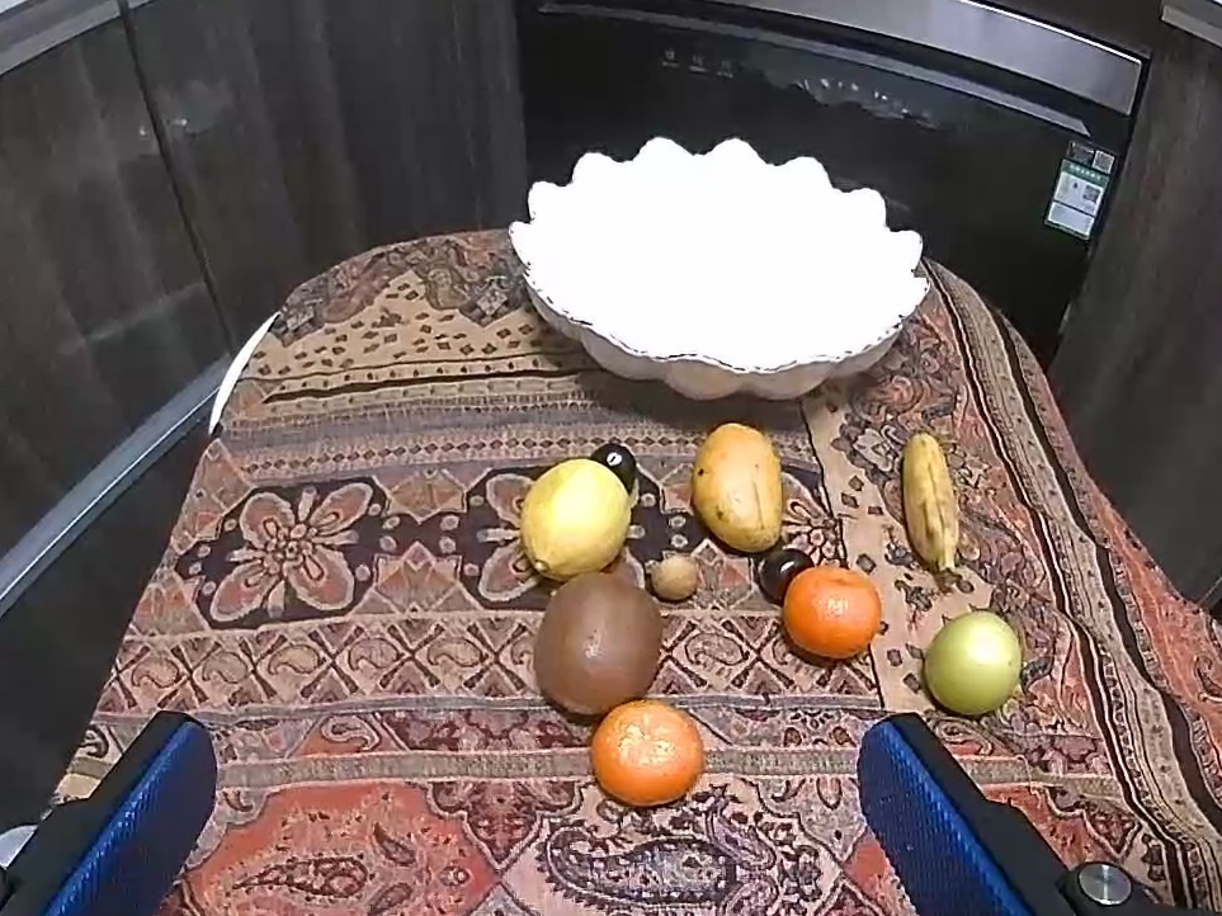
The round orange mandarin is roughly 48 mm across.
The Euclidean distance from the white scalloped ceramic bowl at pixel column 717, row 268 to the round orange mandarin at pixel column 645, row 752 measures 403 mm.
